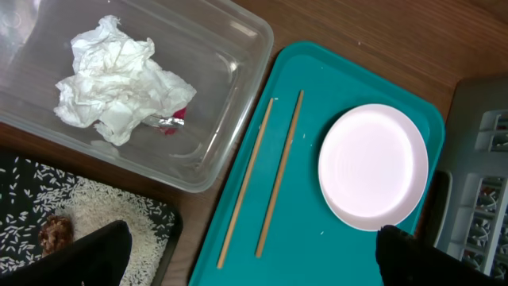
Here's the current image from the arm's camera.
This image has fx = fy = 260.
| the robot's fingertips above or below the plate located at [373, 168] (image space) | below |
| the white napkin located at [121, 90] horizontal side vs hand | left |
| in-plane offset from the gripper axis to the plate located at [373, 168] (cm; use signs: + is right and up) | [+18.4, -13.7] |
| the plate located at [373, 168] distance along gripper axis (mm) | 273 |
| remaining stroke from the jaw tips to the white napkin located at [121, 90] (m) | 0.199 |
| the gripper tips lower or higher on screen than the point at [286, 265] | higher |
